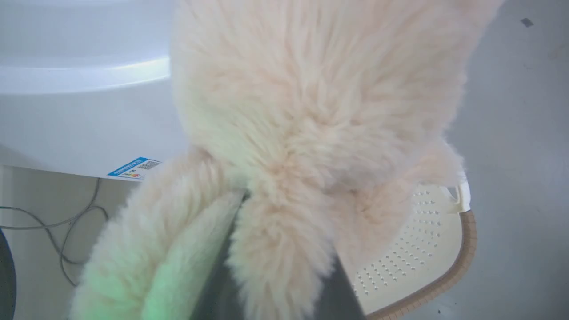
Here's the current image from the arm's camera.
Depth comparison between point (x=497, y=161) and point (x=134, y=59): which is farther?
Point (x=497, y=161) lies farther out.
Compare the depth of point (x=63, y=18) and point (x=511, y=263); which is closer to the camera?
It looks like point (x=63, y=18) is nearer.
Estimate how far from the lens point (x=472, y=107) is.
Maybe 15.0 inches.
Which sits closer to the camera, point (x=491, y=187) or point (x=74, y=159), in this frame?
Point (x=74, y=159), I think.
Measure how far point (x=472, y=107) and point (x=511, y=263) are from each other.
Somewhere around 10.3 inches.
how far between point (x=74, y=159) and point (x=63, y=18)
Best guess: 7.8 inches.
